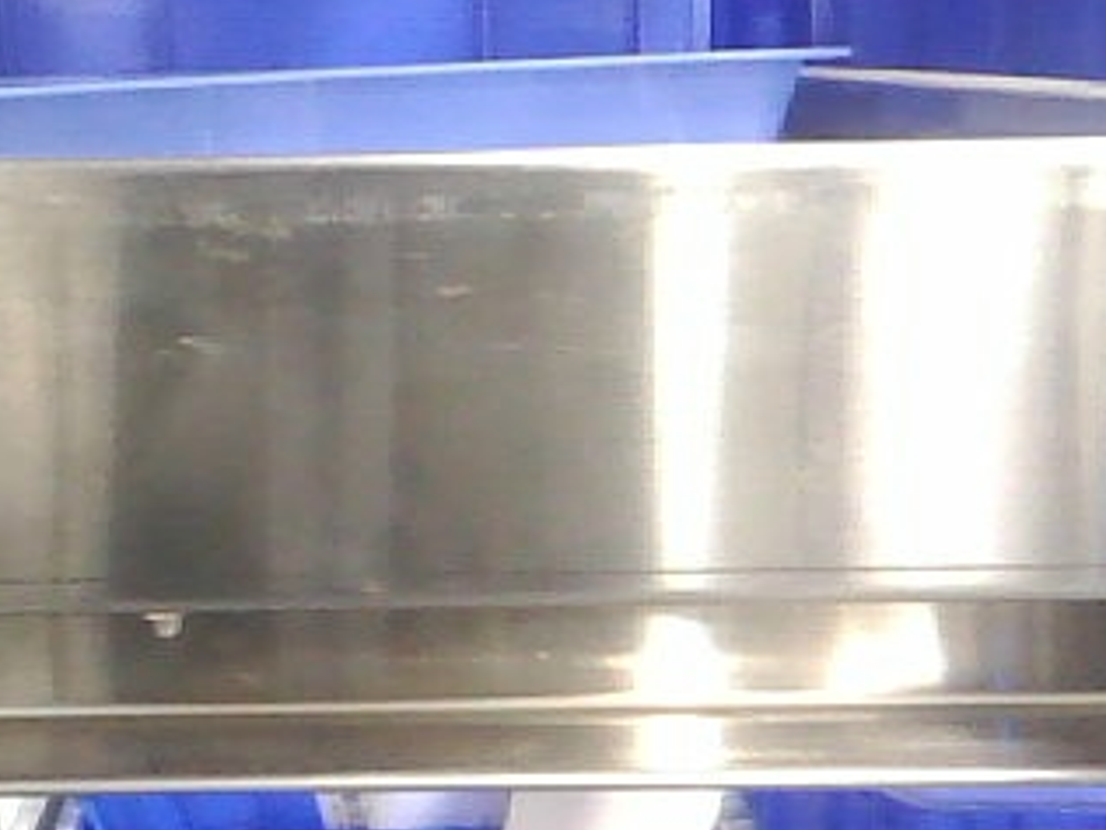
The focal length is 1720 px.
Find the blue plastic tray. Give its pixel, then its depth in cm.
(593, 103), 49.0 cm
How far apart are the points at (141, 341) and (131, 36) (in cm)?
52.3
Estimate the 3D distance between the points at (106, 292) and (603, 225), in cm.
7.3
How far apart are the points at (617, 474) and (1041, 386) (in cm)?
6.4
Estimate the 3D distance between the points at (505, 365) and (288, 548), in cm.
4.3
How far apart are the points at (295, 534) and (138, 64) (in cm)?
52.7
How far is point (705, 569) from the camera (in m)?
0.263
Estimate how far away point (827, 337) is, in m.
0.255
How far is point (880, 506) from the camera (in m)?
0.260
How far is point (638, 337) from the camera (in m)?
0.255
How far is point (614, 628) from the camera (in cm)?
29.9
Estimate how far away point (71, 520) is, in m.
0.261
